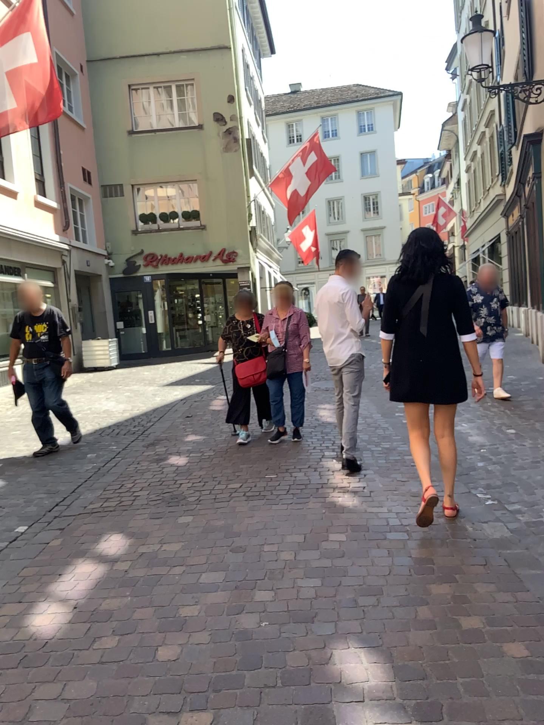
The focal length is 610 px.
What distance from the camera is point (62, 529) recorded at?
3.88 meters

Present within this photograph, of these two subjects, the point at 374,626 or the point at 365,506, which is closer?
the point at 374,626

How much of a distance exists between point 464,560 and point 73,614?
1.88 m

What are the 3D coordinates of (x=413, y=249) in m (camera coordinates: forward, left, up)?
(3.44, -0.80, 0.63)

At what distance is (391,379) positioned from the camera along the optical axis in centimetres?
364

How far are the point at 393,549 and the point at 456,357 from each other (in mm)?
1137

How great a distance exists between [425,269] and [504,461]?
1937mm

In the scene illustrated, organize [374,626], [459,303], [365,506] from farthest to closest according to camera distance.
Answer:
[365,506] > [459,303] > [374,626]

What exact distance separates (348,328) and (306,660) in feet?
9.76

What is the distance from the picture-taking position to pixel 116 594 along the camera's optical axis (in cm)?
288

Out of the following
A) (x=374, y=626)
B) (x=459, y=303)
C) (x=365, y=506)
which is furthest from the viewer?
(x=365, y=506)

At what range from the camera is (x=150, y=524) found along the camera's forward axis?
3.82 metres

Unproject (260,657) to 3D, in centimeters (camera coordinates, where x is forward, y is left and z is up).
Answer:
(228, 5, -112)

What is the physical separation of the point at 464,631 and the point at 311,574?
2.61ft

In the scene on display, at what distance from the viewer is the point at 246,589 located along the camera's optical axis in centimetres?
283

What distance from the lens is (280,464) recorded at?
4.98 meters

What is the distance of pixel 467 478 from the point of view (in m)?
4.33

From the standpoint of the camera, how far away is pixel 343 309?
4.84m

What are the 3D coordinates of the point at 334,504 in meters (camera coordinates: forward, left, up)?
(3.94, -0.40, -0.94)

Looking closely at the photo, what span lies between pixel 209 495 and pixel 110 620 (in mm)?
1677

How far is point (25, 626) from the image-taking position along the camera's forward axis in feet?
8.79

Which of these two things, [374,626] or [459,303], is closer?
[374,626]
